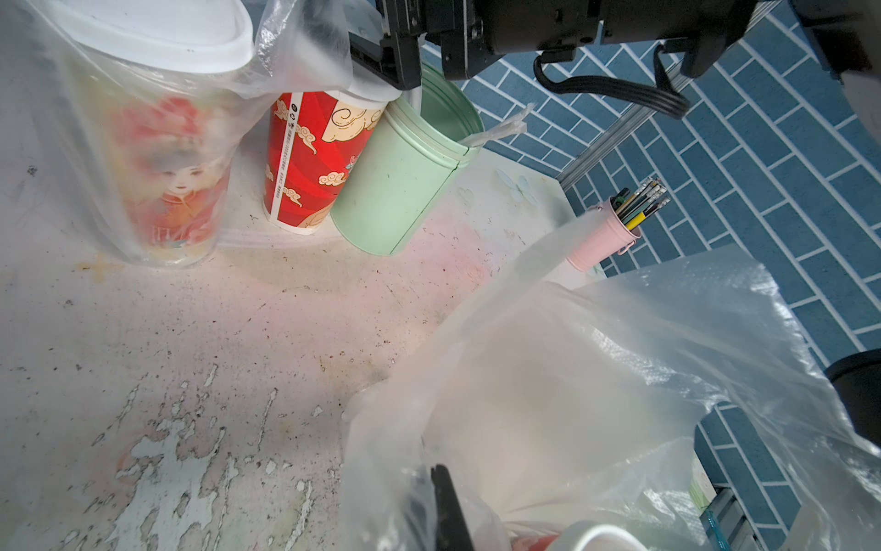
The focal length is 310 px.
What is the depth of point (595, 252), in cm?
62.2
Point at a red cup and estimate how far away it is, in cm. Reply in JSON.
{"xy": [322, 127], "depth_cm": 22.6}
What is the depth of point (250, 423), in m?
0.230
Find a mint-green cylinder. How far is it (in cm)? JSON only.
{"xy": [411, 159], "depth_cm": 27.3}
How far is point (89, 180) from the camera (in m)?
0.165
